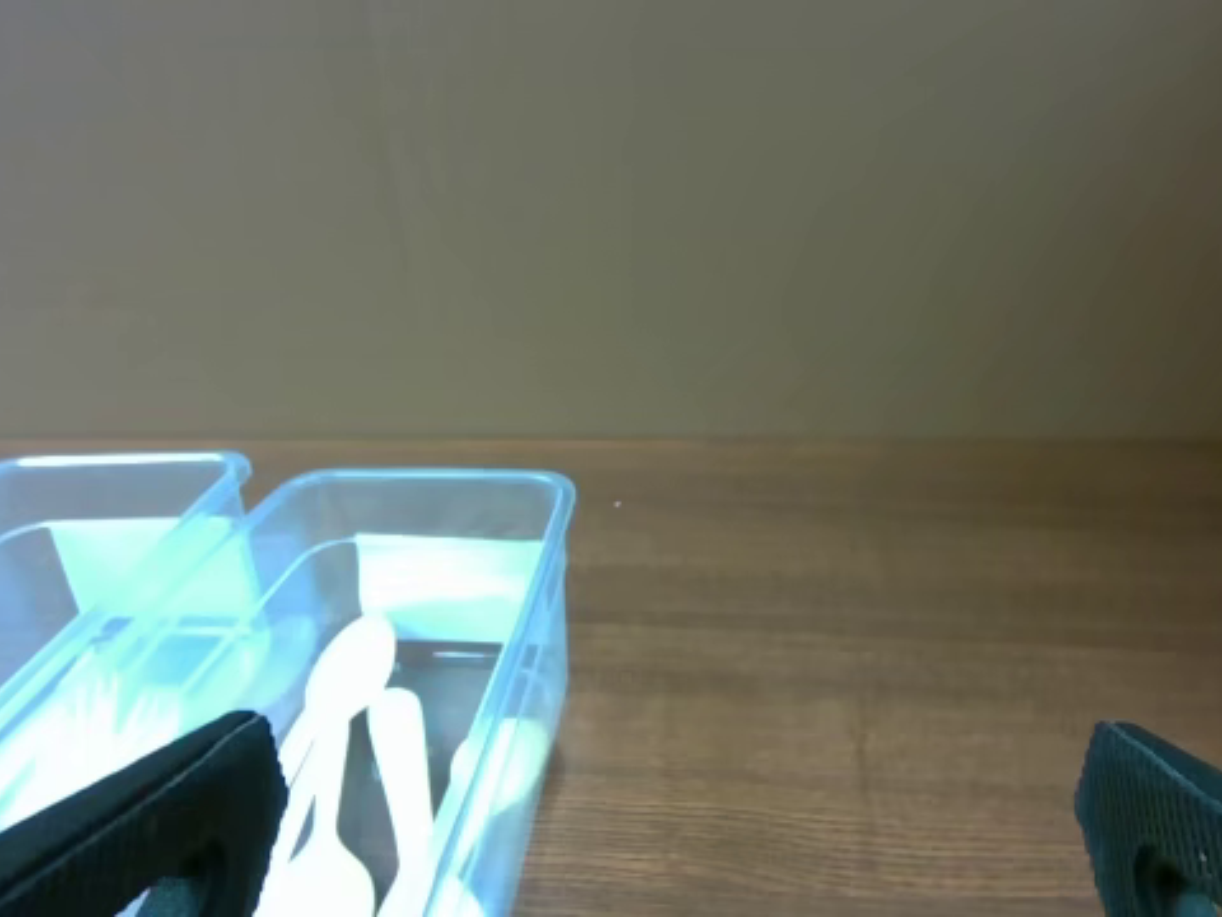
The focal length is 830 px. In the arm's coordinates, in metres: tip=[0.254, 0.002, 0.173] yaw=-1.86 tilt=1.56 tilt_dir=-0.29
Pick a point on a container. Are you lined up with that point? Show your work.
Container: at (29, 561)
Going straight down, the gripper lands: below the image
Gap right in the image ≈ -0.316 m
Gap up in the image ≈ 0.261 m
Image right, in the arm's axes = (cos(yaw), sin(yaw)) = (cos(-1.86), sin(-1.86)) = (-0.285, -0.958)
Image up, in the arm's axes = (-sin(yaw), cos(yaw)) = (0.958, -0.285)
Move = gap right × image right + gap up × image up = -0.316 × (-0.285, -0.958) + 0.261 × (0.958, -0.285) = (0.340, 0.228) m
New position = tip + move = (0.254, 0.002) + (0.340, 0.228) = (0.594, 0.230) m
Length of the move = √(0.340² + 0.228²) = 0.409 m
Lined up (within 0.02 m)? 0.409 ≥ 0.02, so no
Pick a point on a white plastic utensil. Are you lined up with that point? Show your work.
White plastic utensil: at (395, 711)
Going straight down, the gripper lands: below the image
Gap right in the image ≈ -0.123 m
Gap up in the image ≈ 0.196 m
Image right, in the arm's axes = (cos(yaw), sin(yaw)) = (cos(-1.86), sin(-1.86)) = (-0.285, -0.958)
Image up, in the arm's axes = (-sin(yaw), cos(yaw)) = (0.958, -0.285)
Move = gap right × image right + gap up × image up = -0.123 × (-0.285, -0.958) + 0.196 × (0.958, -0.285) = (0.223, 0.062) m
New position = tip + move = (0.254, 0.002) + (0.223, 0.062) = (0.477, 0.064) m
Length of the move = √(0.223² + 0.062²) = 0.231 m
Lined up (within 0.02 m)? 0.231 ≥ 0.02, so no
